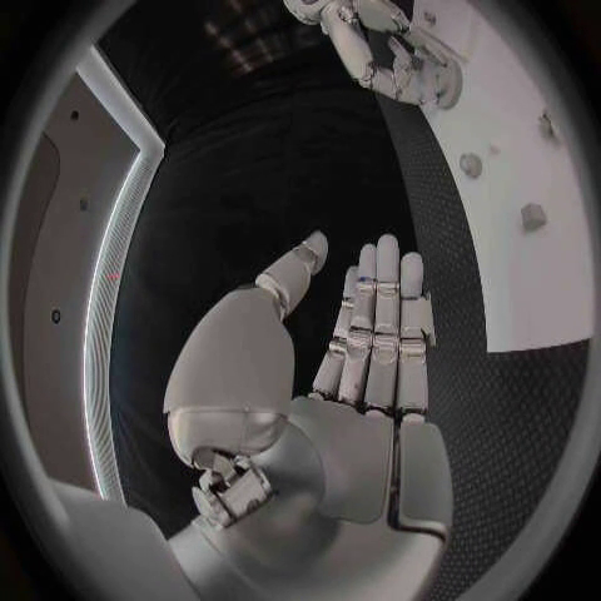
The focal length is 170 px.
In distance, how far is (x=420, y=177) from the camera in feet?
0.804

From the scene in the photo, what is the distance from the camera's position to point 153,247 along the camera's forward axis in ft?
2.823

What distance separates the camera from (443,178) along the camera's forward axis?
17.9 cm

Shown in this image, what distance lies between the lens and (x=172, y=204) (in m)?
0.903

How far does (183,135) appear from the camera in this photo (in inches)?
42.72

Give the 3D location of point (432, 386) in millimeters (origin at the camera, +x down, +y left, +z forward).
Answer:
(109, -207, 215)

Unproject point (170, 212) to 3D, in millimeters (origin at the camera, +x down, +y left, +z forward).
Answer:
(-480, 887, 888)

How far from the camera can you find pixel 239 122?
0.955m

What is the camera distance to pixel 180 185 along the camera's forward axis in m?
0.927

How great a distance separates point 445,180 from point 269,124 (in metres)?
1.121

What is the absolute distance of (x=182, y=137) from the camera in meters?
1.086

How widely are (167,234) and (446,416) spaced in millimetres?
1349

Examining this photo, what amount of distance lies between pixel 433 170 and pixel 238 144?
1150 millimetres

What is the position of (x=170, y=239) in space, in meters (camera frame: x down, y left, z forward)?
(-0.301, 0.805, 0.835)

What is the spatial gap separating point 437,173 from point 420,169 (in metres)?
0.061

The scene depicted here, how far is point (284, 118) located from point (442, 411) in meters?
1.300

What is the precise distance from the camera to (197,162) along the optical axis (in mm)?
950
